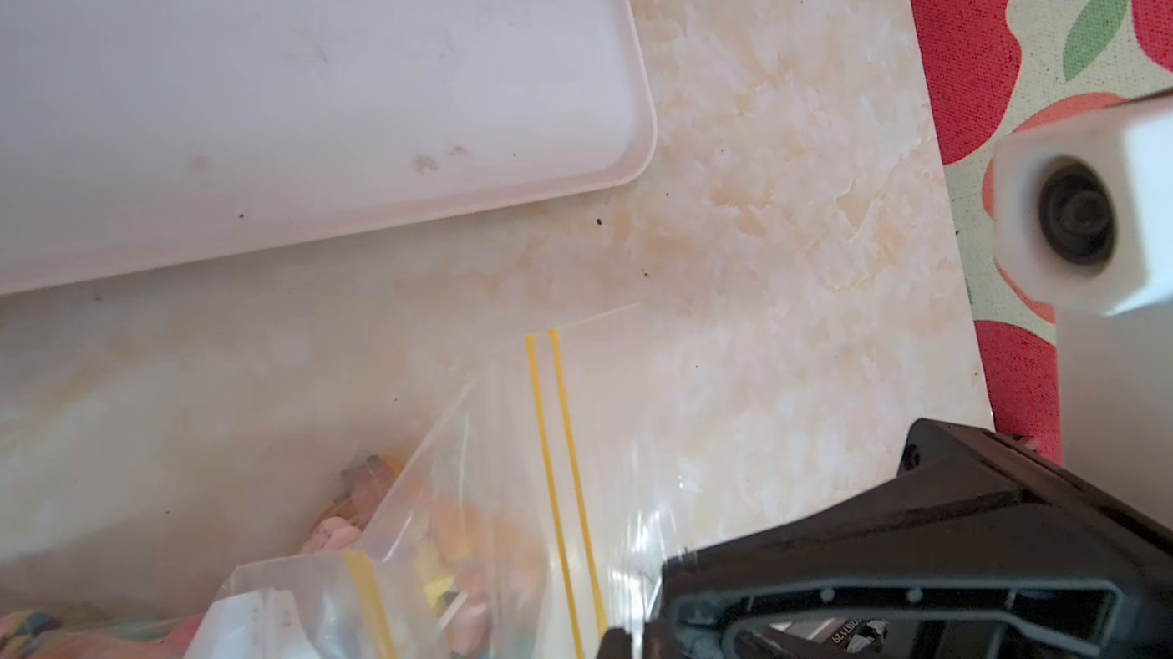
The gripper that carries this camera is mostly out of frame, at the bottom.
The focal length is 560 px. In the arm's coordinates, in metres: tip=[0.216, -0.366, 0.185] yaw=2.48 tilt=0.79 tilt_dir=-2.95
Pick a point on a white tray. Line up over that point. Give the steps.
White tray: at (326, 41)
Spot straight below the gripper: (399, 496)
Gap right in the image ≈ -0.036 m
Gap up in the image ≈ 0.175 m
Image right, in the arm's axes = (cos(yaw), sin(yaw)) = (cos(2.48), sin(2.48)) = (-0.789, 0.614)
Image up, in the arm's axes = (-sin(yaw), cos(yaw)) = (-0.614, -0.789)
Move = gap right × image right + gap up × image up = -0.036 × (-0.789, 0.614) + 0.175 × (-0.614, -0.789) = (-0.079, -0.160) m
New position = tip + move = (0.216, -0.366) + (-0.079, -0.160) = (0.137, -0.526) m
Distance to move = √((-0.079)² + (-0.160)²) = 0.178 m
Already lined up (within 0.02 m)? 0.178 ≥ 0.02, so no
